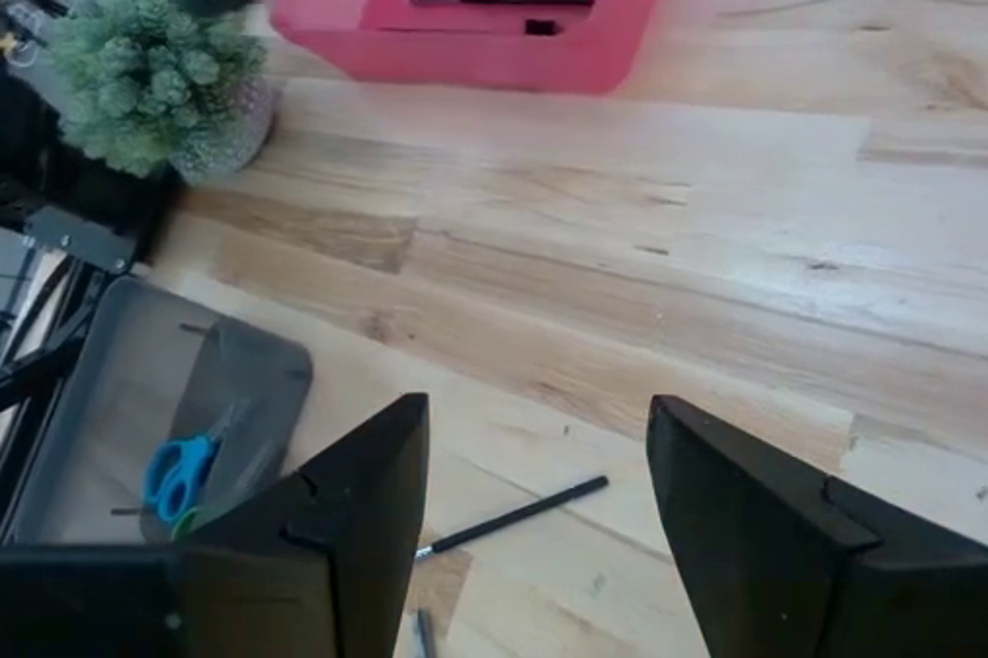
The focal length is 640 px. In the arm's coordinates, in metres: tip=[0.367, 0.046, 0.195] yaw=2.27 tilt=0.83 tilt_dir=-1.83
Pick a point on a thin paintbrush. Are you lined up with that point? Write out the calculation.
Thin paintbrush: at (510, 516)
Where the gripper would land if lowered vertically: (757, 470)
Gap right in the image ~ -0.123 m
Gap up in the image ~ -0.021 m
Image right, in the arm's axes = (cos(yaw), sin(yaw)) = (cos(2.27), sin(2.27)) = (-0.644, 0.765)
Image up, in the arm's axes = (-sin(yaw), cos(yaw)) = (-0.765, -0.644)
Move = gap right * image right + gap up * image up = -0.123 * (-0.644, 0.765) + (-0.021) * (-0.765, -0.644) = (0.095, -0.081) m
Target = tip + move = (0.367, 0.046) + (0.095, -0.081) = (0.462, -0.035) m
Length of the move = sqrt(0.095**2 + (-0.081)**2) = 0.125 m
Lined up (within 0.02 m)? 0.125 >= 0.02, so no
